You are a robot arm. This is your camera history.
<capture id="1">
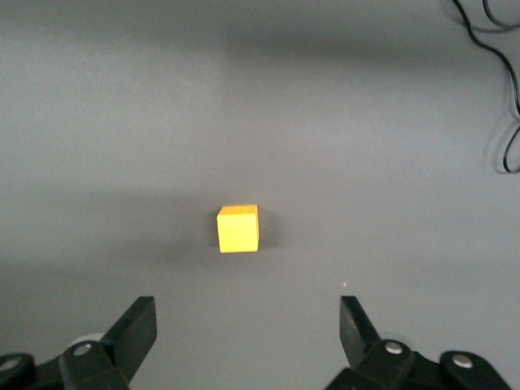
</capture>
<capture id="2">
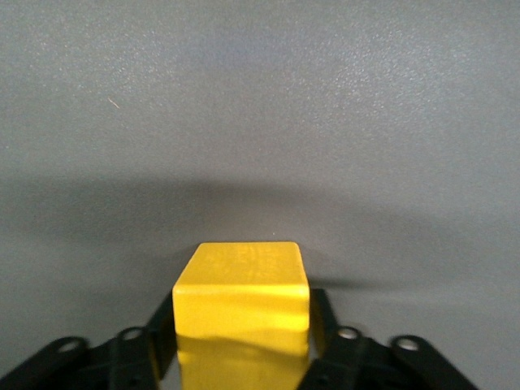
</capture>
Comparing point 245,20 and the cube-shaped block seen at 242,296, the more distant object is point 245,20.
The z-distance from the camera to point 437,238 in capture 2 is 16 centimeters.
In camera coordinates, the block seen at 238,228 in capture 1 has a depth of 40 centimeters.
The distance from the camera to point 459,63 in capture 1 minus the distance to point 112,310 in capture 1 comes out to -8 centimeters.
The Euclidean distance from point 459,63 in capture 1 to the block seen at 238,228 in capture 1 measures 36 centimeters.
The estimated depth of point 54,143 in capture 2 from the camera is 15 centimeters.
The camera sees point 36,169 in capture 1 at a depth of 44 centimeters.
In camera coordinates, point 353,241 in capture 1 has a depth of 46 centimeters.
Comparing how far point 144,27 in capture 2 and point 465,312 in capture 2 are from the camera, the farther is point 465,312 in capture 2.
